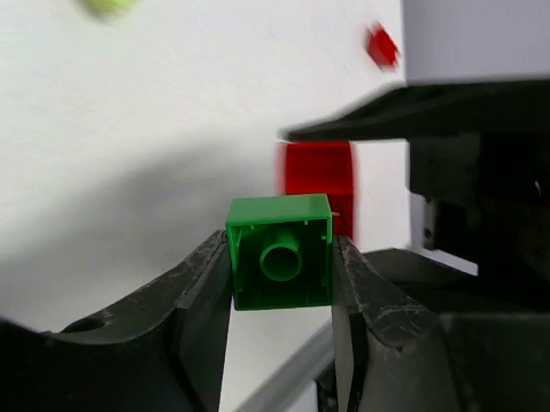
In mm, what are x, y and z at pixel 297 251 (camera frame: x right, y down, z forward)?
(7, 13, 132)

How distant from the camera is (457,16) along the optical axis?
673mm

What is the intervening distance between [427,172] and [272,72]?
238 mm

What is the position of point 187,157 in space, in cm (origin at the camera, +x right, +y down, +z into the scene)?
(-6.8, -3.8, 35.6)

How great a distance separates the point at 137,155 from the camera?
0.320 m

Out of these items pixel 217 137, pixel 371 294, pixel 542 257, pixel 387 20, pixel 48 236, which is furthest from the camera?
pixel 387 20

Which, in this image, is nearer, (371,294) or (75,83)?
(371,294)

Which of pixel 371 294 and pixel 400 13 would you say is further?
pixel 400 13

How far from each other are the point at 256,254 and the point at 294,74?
349mm

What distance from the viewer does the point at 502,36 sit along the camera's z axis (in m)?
0.647

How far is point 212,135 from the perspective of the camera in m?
0.376

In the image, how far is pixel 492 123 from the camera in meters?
0.172

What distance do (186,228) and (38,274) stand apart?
11.6 centimetres

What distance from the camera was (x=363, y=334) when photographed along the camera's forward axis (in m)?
0.074

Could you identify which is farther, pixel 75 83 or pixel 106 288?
pixel 106 288

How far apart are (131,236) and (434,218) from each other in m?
0.205

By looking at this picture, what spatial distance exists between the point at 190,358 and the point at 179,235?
273 millimetres

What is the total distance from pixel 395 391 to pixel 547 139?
0.173 m

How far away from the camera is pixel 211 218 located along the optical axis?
38.4 centimetres

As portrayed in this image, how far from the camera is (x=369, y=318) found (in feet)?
0.258

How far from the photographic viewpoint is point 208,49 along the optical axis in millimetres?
362

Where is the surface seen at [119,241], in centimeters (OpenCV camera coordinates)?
(-10.6, 2.4, 31.6)

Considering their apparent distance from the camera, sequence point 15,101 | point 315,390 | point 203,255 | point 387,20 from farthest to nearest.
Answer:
point 387,20
point 315,390
point 15,101
point 203,255
